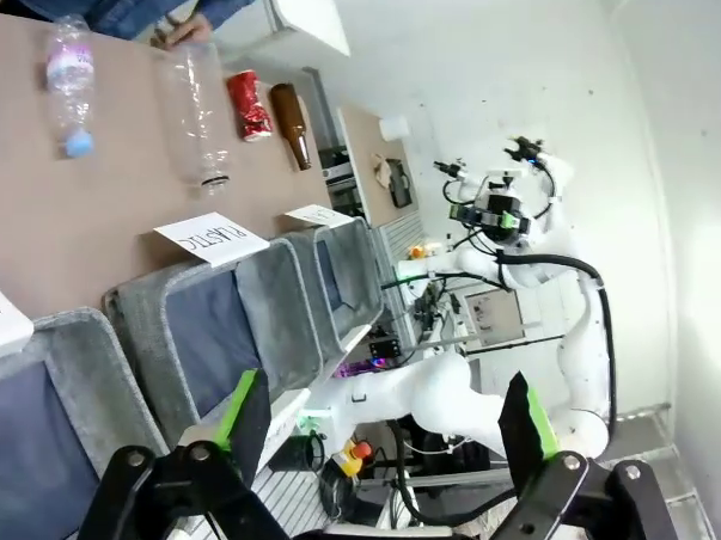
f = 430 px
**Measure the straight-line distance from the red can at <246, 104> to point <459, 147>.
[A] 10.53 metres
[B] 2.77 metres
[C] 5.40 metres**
B

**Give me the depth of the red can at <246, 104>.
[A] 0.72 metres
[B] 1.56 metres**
A

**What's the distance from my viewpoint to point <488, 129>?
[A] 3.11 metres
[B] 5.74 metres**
A

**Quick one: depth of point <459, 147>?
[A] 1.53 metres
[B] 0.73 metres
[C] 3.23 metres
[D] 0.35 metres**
C

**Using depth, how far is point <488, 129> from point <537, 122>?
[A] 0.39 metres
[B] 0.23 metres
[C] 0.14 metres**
A

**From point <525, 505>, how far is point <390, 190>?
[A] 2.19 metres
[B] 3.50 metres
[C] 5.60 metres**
A

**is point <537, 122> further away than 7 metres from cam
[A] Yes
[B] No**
B

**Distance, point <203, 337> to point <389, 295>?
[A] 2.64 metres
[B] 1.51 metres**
B

